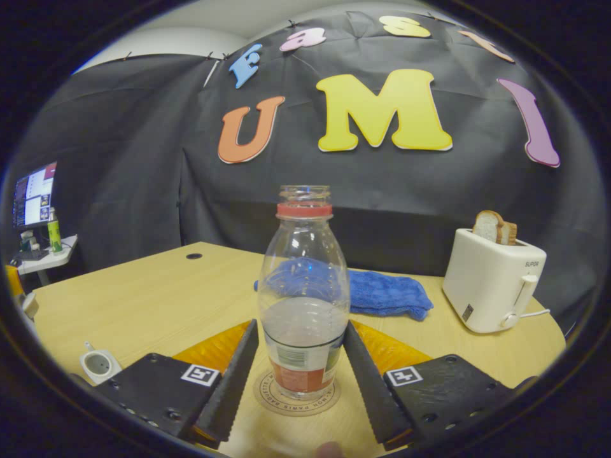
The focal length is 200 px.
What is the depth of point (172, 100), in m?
0.861
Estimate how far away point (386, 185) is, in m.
0.463
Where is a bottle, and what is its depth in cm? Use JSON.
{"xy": [303, 290], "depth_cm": 10.4}
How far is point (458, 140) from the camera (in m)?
0.329
